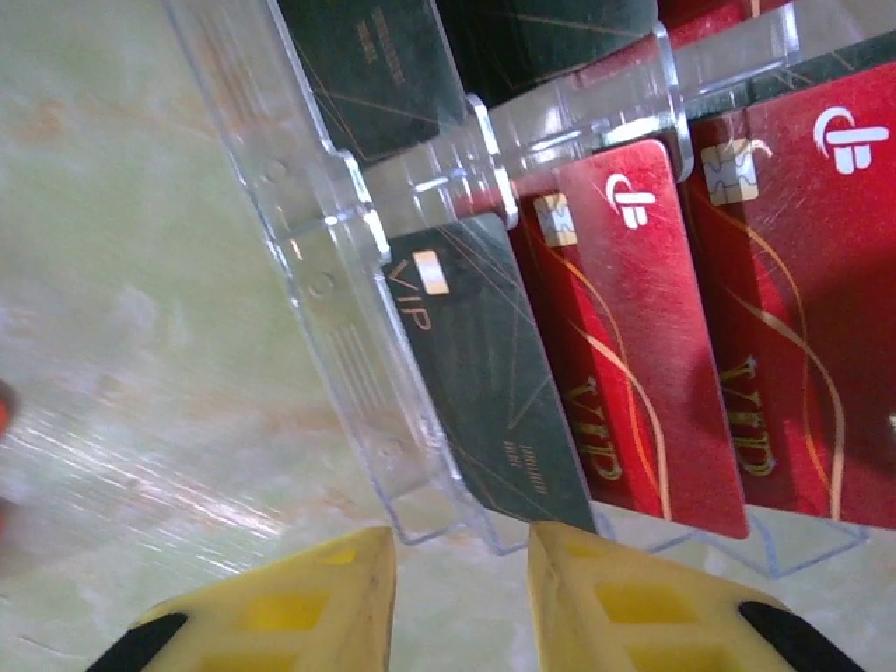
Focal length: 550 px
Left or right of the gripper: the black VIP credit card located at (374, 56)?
left
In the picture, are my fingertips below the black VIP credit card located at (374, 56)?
yes
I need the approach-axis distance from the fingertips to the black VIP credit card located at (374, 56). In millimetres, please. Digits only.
60
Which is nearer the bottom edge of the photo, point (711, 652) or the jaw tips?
point (711, 652)
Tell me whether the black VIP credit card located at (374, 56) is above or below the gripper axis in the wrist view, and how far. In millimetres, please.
78 up
